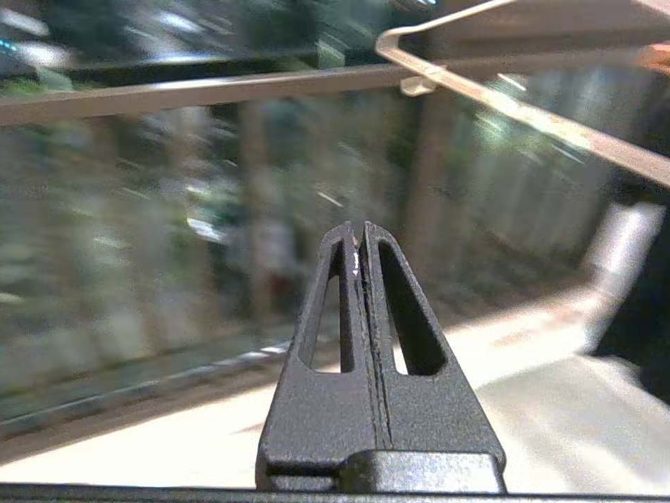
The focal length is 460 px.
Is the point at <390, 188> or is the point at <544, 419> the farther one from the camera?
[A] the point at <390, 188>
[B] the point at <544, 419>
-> [B] the point at <544, 419>
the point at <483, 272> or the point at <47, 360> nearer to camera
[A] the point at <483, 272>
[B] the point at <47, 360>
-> [B] the point at <47, 360>
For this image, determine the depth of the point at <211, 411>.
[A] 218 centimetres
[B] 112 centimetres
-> [B] 112 centimetres
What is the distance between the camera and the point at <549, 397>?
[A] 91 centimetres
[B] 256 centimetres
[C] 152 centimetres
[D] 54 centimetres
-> [C] 152 centimetres
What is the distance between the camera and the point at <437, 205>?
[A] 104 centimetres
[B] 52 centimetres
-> [A] 104 centimetres
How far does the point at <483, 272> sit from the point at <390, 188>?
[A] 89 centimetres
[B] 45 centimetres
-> [B] 45 centimetres
